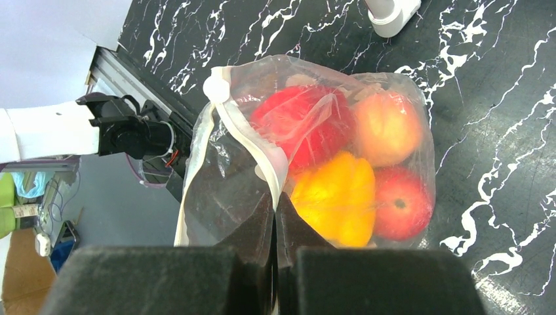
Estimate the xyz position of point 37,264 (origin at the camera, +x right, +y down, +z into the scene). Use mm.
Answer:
(-914, 392, 1064)

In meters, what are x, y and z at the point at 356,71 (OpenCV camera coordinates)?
(0.099, -0.113, 0.360)

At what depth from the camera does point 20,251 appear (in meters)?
0.992

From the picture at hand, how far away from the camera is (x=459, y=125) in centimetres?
30.3

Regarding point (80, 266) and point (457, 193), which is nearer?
point (80, 266)

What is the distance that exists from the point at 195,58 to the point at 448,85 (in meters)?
0.397

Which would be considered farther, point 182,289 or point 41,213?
point 41,213

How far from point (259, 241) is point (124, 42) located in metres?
0.682

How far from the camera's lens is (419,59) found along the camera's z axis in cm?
32.4

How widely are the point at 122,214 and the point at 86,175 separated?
0.174m

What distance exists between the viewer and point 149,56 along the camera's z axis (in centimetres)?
56.8

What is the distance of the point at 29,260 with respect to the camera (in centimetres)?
103.6

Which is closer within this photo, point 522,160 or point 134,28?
point 522,160

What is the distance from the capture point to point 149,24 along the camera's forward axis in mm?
569

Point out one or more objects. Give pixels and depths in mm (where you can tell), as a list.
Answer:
- zipper (245,134)
- bag (223,190)
- red fruit (301,125)
- yellow pepper (334,197): 200 mm
- red apple (401,203): 230 mm

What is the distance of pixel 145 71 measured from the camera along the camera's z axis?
57.5cm

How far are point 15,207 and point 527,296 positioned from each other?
42.53 inches

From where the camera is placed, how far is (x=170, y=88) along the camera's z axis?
535mm
